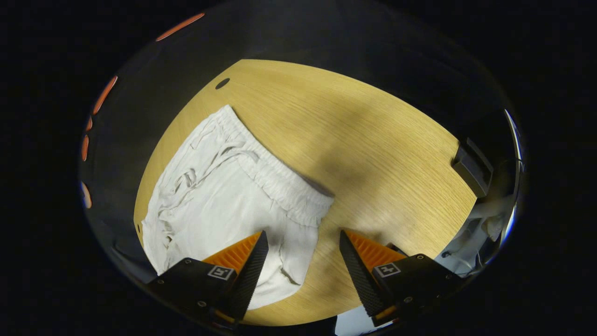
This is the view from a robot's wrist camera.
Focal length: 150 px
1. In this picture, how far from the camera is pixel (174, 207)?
21.8 centimeters
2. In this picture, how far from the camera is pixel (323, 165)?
17.4 centimeters
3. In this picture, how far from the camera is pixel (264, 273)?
14.1 centimeters
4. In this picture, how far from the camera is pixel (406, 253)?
11.0 centimeters
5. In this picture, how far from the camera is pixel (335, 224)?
14.9 centimeters
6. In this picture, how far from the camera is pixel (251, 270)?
8.1 centimeters
